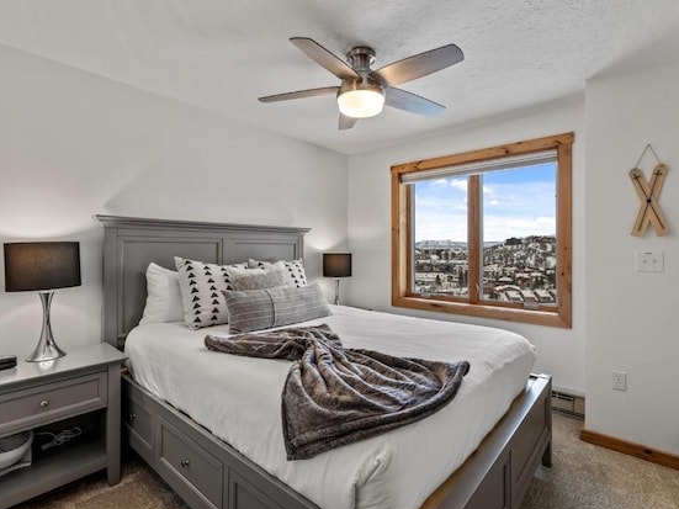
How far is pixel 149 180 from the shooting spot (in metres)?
2.70

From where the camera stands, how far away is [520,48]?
208 centimetres

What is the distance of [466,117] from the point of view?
3.16 metres

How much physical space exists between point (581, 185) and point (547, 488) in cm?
215

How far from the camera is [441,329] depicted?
7.21 feet

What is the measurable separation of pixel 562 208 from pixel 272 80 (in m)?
2.46

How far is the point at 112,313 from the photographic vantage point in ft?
7.93

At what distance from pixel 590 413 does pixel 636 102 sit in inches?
81.4

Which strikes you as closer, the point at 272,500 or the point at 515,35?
the point at 272,500

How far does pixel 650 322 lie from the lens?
2175 millimetres

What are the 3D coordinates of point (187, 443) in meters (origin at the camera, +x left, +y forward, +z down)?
(0.69, 1.64, 0.86)

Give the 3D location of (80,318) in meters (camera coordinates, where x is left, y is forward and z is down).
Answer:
(1.70, 2.37, 0.42)

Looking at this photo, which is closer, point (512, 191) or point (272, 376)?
point (272, 376)

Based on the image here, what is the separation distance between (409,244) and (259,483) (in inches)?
122

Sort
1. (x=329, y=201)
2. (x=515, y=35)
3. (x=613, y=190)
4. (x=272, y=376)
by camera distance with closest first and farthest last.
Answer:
(x=272, y=376)
(x=515, y=35)
(x=613, y=190)
(x=329, y=201)

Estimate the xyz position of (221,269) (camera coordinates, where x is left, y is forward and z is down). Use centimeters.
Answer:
(87, 263, 11)

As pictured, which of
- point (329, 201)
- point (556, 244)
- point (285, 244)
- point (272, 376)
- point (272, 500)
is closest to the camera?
point (272, 500)

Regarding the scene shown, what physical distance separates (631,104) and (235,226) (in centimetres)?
299

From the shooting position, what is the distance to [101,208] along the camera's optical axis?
2467 mm

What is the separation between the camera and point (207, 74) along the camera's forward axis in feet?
7.89

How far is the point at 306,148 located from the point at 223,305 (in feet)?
6.99

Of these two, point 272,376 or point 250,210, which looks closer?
point 272,376

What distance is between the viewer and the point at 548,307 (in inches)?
119
